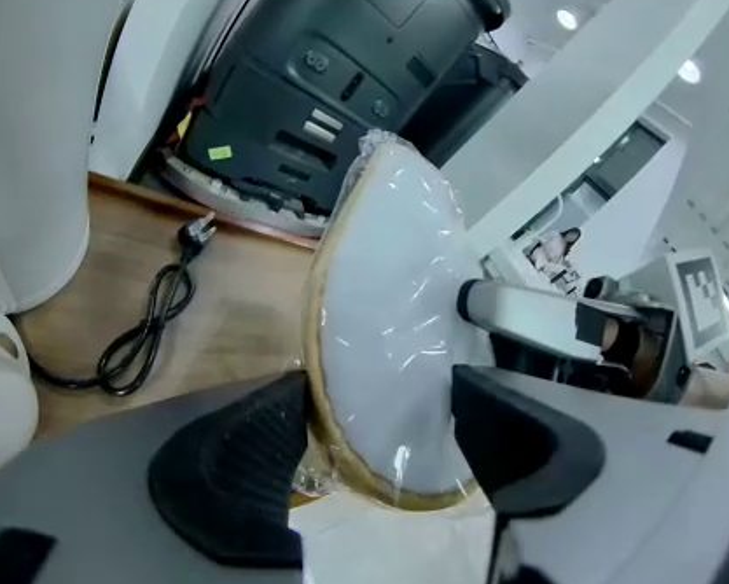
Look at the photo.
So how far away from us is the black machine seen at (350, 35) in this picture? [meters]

Around 0.443 m

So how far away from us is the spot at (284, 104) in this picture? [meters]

Around 0.547 m

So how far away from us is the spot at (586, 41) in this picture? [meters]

Around 0.389 m

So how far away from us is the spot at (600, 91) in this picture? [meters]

Around 0.391 m

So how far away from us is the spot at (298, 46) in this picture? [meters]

Around 0.441 m

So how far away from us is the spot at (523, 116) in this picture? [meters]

Around 0.554 m

